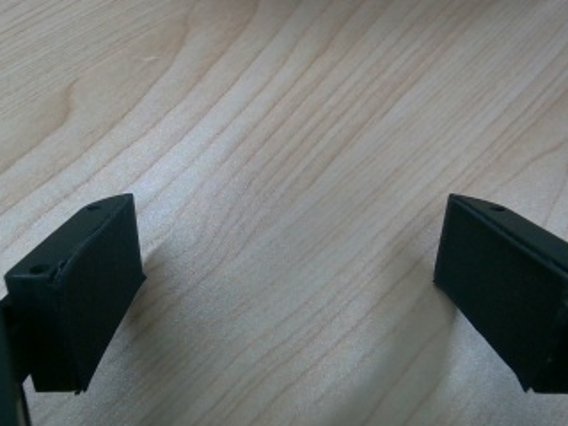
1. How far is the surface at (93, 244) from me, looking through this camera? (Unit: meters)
0.069
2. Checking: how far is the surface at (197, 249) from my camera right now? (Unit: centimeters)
10.5
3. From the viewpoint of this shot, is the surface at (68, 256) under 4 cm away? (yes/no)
no
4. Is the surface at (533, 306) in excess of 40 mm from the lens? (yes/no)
yes
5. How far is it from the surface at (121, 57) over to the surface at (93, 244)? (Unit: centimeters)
9.2
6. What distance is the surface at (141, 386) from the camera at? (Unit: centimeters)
9.0
